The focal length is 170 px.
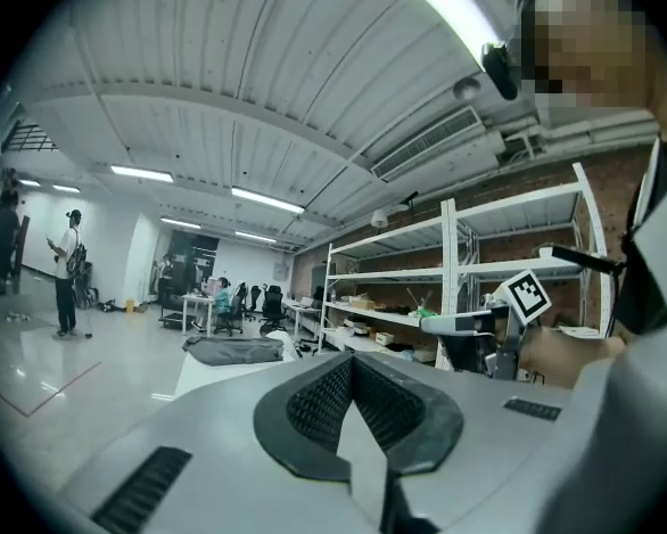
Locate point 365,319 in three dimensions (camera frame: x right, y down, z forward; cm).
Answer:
(53.0, 87.1, 273.9)

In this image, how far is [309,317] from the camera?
4779 mm

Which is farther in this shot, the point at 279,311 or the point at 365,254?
the point at 279,311

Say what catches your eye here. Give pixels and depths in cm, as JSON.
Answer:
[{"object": "grey garment", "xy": [229, 351], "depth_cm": 82.8}]

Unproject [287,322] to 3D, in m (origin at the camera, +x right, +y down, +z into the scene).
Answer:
(-1.497, 1.787, 5.339)

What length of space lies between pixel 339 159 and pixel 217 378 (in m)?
2.21

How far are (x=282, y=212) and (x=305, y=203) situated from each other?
570 mm

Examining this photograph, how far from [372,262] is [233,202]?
11.160 feet

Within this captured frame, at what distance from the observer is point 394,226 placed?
257.5 centimetres

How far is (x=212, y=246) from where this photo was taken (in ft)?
18.09

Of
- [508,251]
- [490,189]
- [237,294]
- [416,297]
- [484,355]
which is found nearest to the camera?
[484,355]

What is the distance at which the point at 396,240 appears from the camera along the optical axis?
194.4 cm

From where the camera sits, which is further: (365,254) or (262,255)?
(262,255)

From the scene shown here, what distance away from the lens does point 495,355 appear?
165 mm

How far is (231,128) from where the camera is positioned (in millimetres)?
1614

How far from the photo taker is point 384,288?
2.51 m

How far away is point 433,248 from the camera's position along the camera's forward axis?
190.2cm

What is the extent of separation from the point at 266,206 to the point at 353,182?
1875mm
